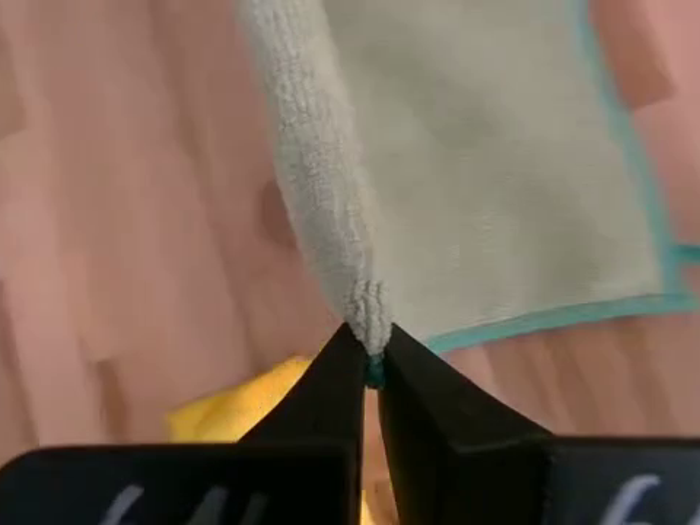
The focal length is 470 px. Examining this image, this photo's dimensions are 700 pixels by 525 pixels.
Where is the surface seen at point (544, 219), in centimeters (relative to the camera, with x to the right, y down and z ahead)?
(7.1, -1.6, 17.6)

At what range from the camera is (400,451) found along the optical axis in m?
0.079

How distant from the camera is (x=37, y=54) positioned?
231mm

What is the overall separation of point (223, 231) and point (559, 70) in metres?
0.147

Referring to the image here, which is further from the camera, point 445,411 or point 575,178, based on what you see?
point 575,178

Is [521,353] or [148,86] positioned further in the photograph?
[148,86]

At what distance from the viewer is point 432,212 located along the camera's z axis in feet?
0.607

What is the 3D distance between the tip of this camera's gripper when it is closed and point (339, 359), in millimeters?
26

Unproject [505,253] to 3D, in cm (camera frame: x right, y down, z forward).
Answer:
(5.8, -0.4, 17.9)

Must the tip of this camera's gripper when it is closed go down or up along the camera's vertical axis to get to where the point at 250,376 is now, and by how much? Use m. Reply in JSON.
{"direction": "down", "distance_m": 0.031}

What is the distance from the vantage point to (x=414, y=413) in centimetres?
7.0

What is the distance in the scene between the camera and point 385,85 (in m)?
0.189

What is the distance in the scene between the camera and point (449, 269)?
0.183 metres

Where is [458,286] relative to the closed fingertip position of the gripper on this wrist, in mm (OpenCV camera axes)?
(36, -10, 73)

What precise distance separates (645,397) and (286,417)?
154mm

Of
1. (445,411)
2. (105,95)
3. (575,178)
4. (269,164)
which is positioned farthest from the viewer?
(105,95)

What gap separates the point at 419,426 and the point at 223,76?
18.6cm

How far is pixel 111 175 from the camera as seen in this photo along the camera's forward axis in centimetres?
22.0

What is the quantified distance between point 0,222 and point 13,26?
102 mm

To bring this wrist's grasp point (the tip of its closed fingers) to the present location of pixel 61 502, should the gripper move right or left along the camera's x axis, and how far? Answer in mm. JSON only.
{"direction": "left", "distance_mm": 27}

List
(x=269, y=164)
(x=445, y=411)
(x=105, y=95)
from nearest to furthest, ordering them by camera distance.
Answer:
(x=445, y=411)
(x=269, y=164)
(x=105, y=95)

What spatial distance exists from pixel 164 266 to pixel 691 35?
0.729 ft

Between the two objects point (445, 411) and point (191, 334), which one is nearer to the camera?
point (445, 411)

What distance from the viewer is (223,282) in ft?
0.674

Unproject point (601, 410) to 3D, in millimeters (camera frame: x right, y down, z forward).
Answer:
(89, 53, 171)

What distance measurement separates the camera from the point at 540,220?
6.93 inches

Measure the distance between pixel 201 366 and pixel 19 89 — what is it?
0.568 feet
